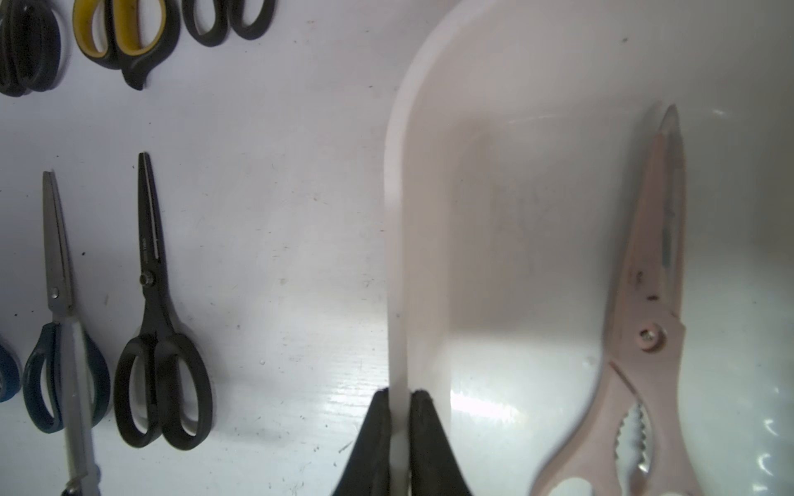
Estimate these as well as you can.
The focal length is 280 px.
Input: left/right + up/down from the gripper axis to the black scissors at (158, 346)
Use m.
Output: Move 0.14 metres left and 0.04 metres down.
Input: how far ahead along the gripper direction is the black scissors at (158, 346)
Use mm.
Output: Something like 61 millimetres.
